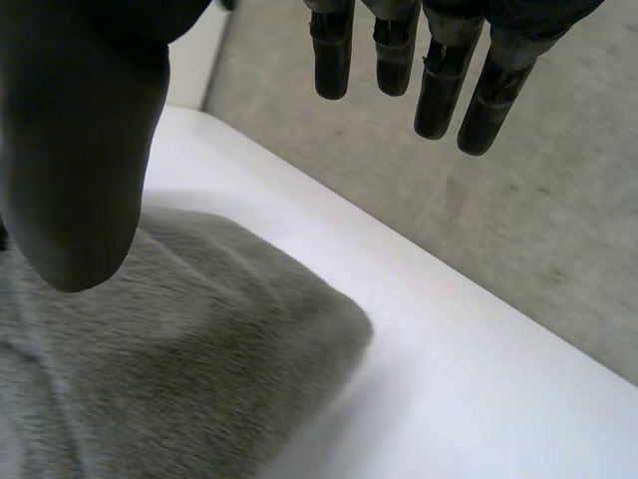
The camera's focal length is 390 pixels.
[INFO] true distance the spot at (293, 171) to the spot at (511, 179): 38.0 cm
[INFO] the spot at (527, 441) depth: 31.3 cm
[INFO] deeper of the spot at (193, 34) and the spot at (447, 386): the spot at (193, 34)
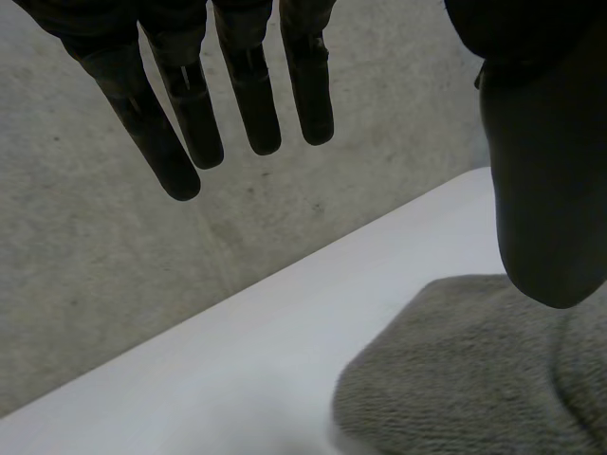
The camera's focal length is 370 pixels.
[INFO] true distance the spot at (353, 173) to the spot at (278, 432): 54.0 cm
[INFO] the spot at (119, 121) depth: 53.5 cm
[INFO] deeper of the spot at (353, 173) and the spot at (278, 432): the spot at (353, 173)
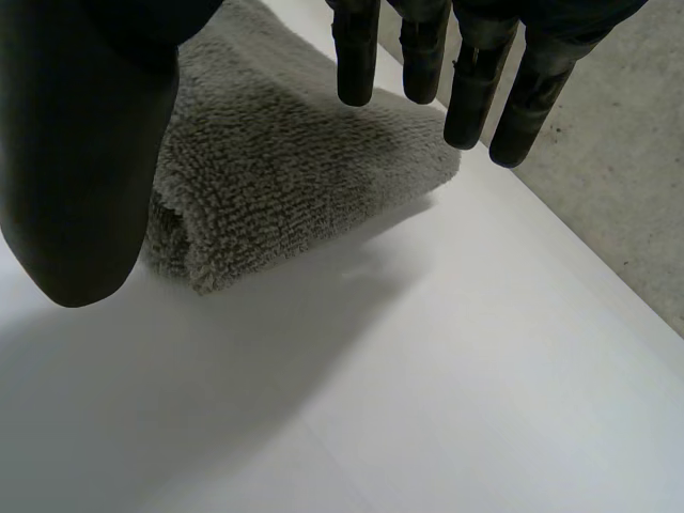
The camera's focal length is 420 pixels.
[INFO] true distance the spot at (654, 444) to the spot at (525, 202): 30.3 cm
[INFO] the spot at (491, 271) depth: 30.7 cm
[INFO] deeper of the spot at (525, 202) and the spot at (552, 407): the spot at (525, 202)
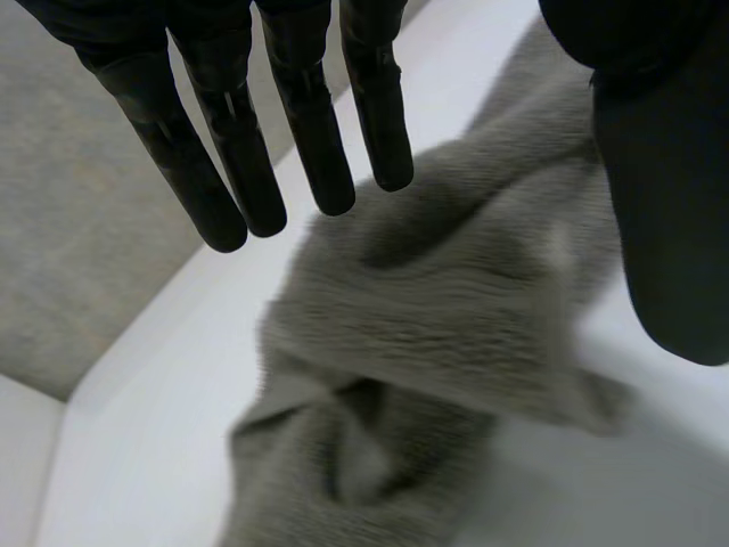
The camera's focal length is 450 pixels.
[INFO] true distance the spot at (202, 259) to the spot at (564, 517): 51.3 cm
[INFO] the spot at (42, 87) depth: 48.3 cm
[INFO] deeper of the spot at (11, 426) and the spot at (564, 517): the spot at (11, 426)
